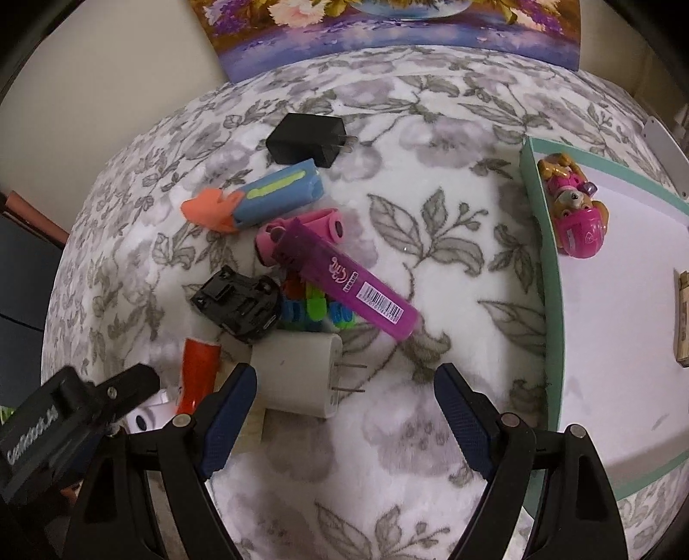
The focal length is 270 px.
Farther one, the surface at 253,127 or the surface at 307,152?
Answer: surface at 253,127
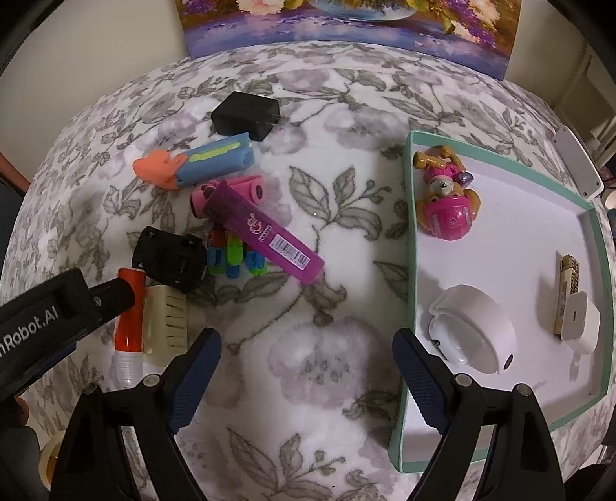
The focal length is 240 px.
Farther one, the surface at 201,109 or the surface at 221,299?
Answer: surface at 201,109
